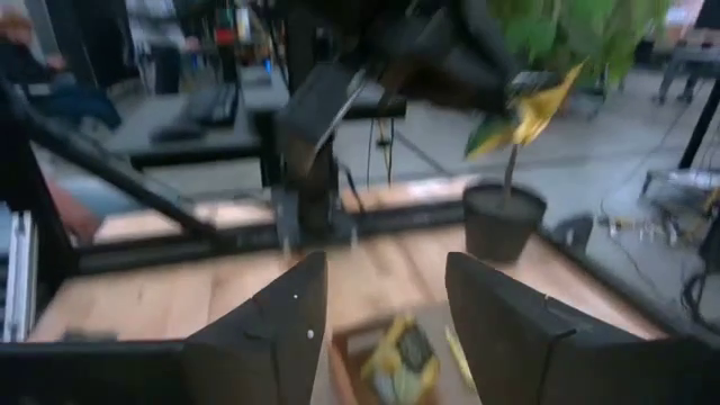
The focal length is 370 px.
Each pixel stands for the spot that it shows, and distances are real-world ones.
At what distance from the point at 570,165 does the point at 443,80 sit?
3586 millimetres

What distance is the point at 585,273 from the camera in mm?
532

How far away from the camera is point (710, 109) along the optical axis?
8.566 ft

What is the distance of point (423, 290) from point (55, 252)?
499mm

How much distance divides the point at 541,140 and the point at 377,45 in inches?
168.12

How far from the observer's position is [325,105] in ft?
0.48

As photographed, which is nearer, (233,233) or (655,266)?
(233,233)

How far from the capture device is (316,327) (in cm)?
8.6

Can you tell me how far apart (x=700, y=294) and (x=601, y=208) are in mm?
931

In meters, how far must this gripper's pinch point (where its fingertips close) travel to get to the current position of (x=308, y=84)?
0.08

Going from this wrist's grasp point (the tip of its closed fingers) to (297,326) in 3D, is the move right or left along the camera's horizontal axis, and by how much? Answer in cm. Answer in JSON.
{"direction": "left", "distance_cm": 2.2}

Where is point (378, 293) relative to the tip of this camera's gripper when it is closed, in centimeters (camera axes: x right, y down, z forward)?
(1.9, 10.1, 38.5)

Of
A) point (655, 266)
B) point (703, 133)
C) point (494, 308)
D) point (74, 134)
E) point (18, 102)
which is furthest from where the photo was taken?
point (703, 133)

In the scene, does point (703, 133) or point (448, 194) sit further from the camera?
point (703, 133)

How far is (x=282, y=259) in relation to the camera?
0.56 m

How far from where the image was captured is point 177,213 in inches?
20.14

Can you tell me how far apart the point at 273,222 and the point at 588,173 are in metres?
3.25

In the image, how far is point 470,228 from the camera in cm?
54.3

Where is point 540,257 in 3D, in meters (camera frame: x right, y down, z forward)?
(0.290, 0.083, 0.573)

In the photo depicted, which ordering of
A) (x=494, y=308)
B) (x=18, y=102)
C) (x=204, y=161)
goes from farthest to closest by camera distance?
(x=204, y=161), (x=18, y=102), (x=494, y=308)

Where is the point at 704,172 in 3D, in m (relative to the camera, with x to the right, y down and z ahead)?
(2.582, -0.235, 2.678)

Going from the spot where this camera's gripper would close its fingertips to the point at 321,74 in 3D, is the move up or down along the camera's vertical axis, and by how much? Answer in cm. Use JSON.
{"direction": "up", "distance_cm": 7.2}

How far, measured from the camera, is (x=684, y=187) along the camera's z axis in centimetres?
256.2

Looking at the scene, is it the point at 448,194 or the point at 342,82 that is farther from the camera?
the point at 448,194

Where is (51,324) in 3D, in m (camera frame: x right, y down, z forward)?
(-0.369, 0.145, 0.436)

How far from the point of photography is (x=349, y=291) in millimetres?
495
